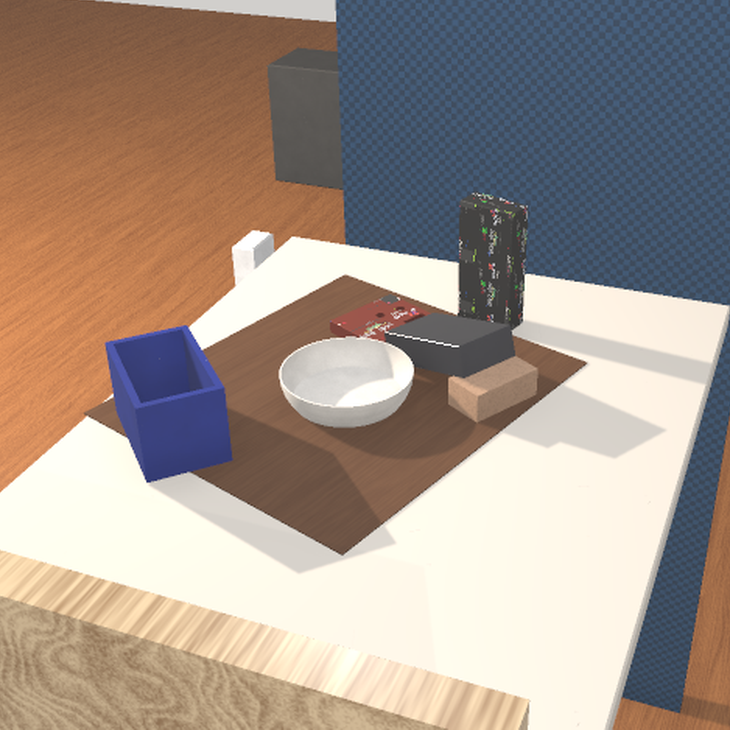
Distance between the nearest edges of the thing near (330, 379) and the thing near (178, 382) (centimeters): 6.9 centimeters
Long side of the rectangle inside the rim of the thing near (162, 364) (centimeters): 11.1 centimeters
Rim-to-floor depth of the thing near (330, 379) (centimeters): 2.8 centimeters
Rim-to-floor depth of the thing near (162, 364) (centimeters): 7.1 centimeters
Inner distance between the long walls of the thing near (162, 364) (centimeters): 6.5 centimeters
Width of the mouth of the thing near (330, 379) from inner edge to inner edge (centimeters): 12.7 centimeters
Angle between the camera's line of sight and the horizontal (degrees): 31 degrees
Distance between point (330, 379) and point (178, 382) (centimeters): 15.0 centimeters
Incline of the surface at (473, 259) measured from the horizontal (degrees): 90 degrees
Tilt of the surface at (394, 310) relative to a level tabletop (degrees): 1 degree
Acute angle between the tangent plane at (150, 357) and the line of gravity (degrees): 0 degrees
